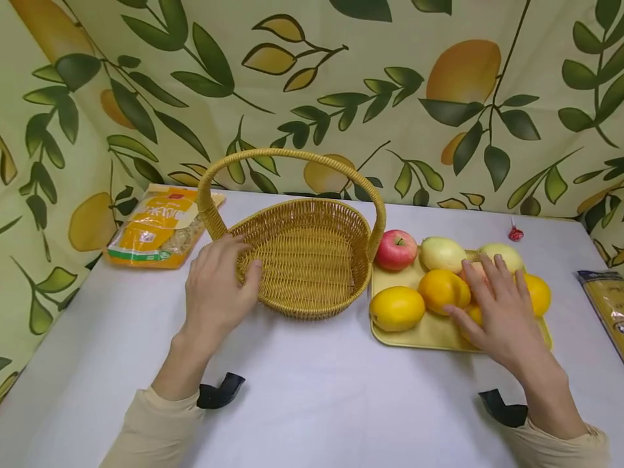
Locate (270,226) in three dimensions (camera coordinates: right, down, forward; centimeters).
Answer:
(-8.0, -1.7, 59.9)

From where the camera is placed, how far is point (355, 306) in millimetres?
522

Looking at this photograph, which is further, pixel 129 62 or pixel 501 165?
pixel 501 165

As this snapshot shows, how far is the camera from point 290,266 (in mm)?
574

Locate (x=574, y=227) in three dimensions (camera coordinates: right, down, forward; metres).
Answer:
(0.598, -0.017, 0.626)

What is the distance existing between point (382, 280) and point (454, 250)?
146 mm

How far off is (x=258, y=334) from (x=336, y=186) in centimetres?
37.5

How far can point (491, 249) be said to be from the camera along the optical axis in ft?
1.683

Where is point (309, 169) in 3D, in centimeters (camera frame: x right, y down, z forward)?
(-0.5, -15.3, 64.9)

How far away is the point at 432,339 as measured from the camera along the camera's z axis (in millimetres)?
482

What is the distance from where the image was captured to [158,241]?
58.1 cm

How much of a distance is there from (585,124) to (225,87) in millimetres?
598

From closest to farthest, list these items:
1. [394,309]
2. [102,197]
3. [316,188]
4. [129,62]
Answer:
[394,309]
[129,62]
[102,197]
[316,188]

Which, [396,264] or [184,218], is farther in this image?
[184,218]

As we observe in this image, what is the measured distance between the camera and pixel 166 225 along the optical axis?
1.959ft

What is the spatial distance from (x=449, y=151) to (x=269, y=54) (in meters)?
0.353

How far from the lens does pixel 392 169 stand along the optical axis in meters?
0.602

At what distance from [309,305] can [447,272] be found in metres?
0.240

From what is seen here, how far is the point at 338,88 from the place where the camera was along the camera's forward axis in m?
0.471

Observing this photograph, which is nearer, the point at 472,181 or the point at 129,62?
the point at 129,62

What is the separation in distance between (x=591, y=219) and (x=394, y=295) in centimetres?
56.2

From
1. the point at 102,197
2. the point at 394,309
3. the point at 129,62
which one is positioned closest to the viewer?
the point at 394,309

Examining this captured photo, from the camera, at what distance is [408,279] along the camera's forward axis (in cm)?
54.4
